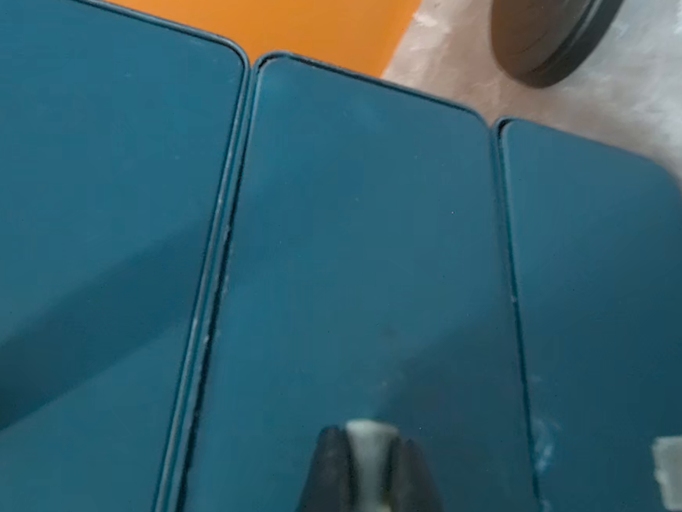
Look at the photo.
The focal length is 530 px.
- point (x=220, y=254) depth (from camera): 11.7 centimeters
- point (x=366, y=309) to point (x=67, y=365) straight line: 5.7 centimeters
- depth reading for point (x=304, y=355): 11.4 centimeters
- point (x=410, y=204) depth beyond point (x=67, y=365): 2.8 centimeters
